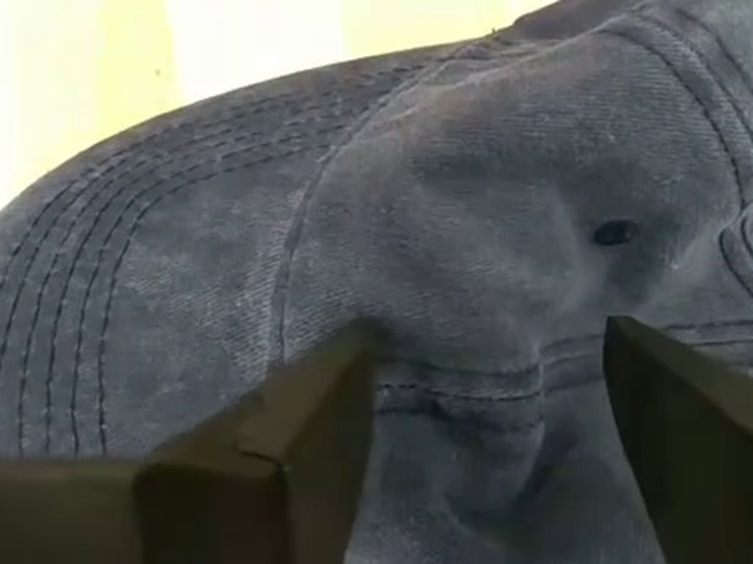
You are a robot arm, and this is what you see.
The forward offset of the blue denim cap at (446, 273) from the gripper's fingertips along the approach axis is 0.5 centimetres.
